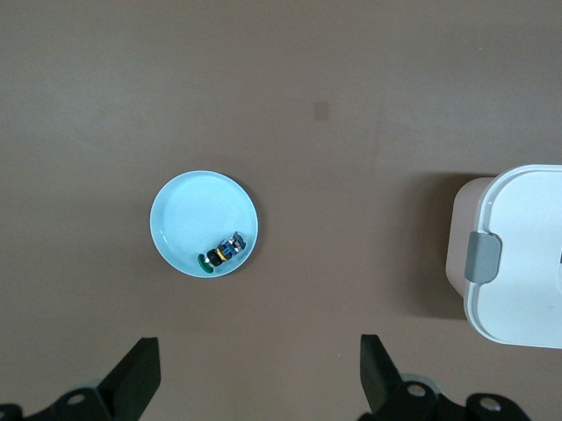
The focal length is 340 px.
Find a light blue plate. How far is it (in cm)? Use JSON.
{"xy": [189, 220], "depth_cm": 60.0}
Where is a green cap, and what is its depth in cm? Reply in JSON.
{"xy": [224, 251], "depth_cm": 57.4}
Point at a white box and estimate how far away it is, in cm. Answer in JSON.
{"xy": [527, 254], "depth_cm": 42.7}
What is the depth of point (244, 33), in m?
0.547
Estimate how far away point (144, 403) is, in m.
0.132
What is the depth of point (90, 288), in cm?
63.2
